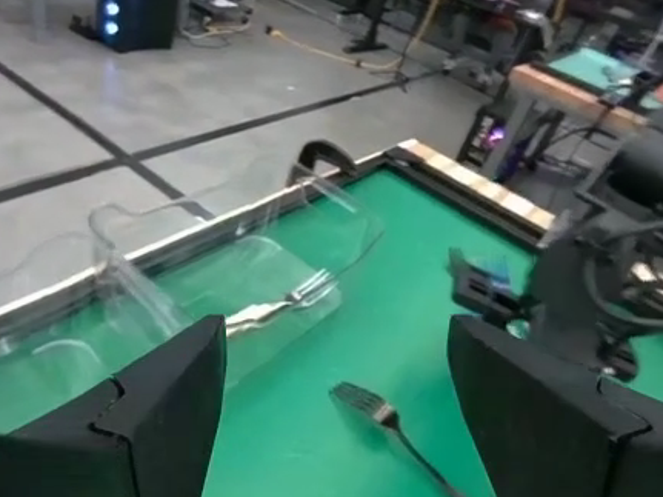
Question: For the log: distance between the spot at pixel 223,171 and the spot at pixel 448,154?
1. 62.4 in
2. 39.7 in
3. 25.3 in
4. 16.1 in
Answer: 1

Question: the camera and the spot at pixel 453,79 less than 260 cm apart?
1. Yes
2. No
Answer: 2

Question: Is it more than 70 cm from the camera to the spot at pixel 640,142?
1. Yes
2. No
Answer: 2

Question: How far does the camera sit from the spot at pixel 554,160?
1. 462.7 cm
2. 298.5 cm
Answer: 2

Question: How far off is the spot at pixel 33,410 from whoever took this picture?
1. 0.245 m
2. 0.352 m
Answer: 2

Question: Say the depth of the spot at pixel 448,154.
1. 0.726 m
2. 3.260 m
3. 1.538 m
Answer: 2

